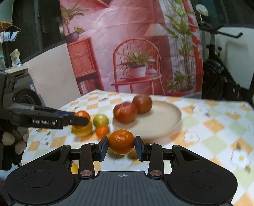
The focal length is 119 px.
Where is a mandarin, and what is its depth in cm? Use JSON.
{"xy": [121, 141], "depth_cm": 12.9}
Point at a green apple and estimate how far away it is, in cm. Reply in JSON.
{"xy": [100, 120], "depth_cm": 32.3}
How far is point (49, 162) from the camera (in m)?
0.06
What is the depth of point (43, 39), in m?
1.05
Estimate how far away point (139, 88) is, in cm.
100.6
